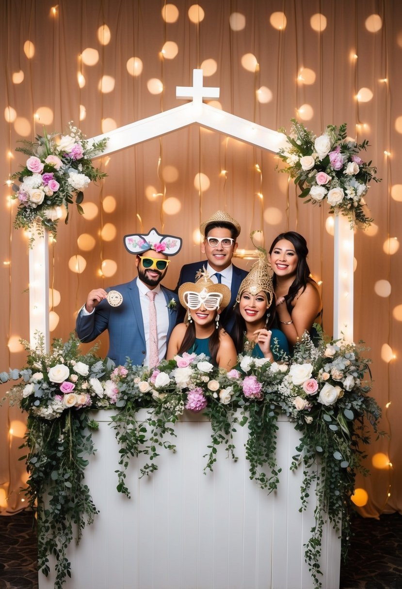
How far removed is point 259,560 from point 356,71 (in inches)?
127

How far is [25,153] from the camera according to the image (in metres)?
2.96

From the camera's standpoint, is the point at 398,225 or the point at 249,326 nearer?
the point at 249,326

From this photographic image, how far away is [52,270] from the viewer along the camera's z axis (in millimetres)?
4047

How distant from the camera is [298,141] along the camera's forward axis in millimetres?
3086

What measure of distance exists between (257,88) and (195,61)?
1.59 ft

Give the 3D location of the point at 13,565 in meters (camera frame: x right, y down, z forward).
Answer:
(-1.04, 1.50, 3.18)

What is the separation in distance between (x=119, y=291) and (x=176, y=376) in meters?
0.82

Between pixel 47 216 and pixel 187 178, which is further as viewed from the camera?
pixel 187 178

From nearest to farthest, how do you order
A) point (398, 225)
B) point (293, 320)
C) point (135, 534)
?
point (135, 534)
point (293, 320)
point (398, 225)

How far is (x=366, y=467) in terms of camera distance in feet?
13.2

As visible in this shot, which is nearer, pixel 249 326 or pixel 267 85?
pixel 249 326

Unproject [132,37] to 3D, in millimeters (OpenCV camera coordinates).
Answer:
(-485, -1824, 4082)

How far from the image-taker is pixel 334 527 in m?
2.88

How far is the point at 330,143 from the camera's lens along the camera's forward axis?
3016 millimetres

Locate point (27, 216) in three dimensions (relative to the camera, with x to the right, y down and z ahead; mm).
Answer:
(-884, -400, 2941)

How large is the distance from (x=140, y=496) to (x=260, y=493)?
60cm

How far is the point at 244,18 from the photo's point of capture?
411 centimetres

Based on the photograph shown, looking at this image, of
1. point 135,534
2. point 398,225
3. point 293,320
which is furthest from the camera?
point 398,225

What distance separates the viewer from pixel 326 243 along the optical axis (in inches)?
160

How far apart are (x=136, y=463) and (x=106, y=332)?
1.48 metres

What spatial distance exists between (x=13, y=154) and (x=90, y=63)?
0.84m

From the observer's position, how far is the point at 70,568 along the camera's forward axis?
9.36 feet
